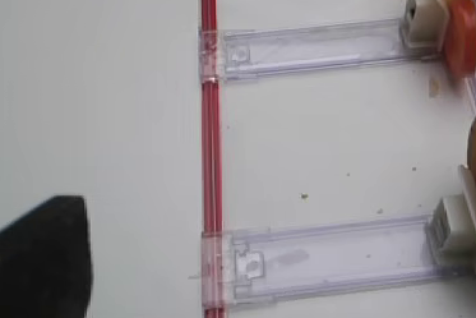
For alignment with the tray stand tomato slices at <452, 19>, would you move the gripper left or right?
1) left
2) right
2
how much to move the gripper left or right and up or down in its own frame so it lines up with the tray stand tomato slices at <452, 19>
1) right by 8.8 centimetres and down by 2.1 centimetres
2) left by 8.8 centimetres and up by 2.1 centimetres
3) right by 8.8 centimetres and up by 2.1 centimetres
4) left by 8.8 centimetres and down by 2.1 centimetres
1
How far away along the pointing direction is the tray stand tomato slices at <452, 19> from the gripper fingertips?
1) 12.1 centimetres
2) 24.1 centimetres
2
